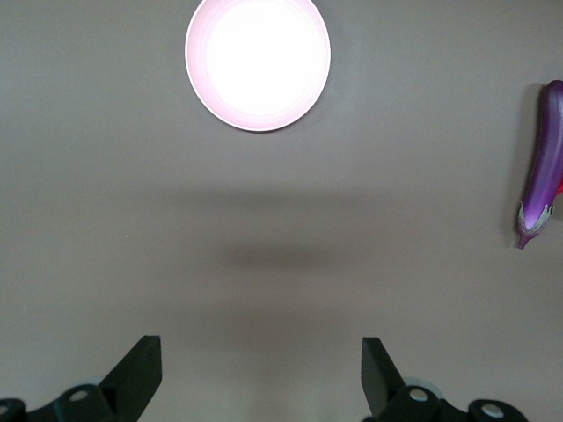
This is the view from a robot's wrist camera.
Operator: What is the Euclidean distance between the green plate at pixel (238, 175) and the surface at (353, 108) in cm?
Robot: not in frame
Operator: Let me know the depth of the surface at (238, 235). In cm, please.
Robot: 54.9cm
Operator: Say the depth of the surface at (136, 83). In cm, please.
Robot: 49.4cm
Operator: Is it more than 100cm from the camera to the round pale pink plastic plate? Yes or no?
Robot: no
